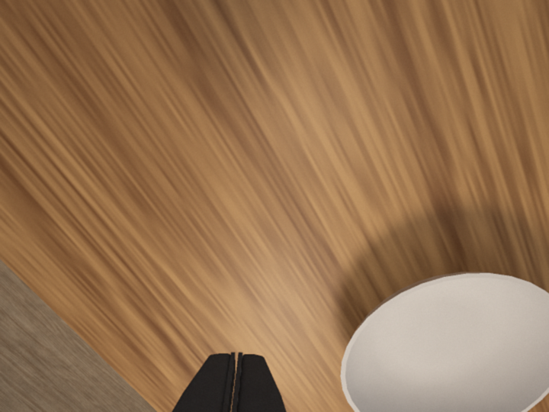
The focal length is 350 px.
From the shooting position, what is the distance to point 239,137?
0.645 ft

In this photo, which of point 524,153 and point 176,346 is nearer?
point 524,153

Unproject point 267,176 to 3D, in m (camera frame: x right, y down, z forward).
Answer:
(-0.004, -0.017, 0.206)

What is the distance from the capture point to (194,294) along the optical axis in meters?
0.24

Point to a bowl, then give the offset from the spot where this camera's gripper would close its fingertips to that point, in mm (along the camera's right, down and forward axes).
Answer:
(451, 347), offset (142, 43, 121)

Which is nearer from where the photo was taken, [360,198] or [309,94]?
[309,94]

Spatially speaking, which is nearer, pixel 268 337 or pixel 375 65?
pixel 375 65

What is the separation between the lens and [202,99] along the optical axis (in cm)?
18.8

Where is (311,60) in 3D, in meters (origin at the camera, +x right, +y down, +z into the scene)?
(0.019, -0.074, 0.181)

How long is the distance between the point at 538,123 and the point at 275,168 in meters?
0.15

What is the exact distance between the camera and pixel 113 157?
201 mm

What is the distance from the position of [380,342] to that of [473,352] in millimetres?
70

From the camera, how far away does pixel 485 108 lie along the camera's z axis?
7.51 inches

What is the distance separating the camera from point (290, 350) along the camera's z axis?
0.854 feet

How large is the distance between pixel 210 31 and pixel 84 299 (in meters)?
0.19

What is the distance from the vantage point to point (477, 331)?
0.25 m

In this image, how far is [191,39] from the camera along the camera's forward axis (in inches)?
6.95

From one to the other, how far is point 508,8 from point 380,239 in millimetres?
136
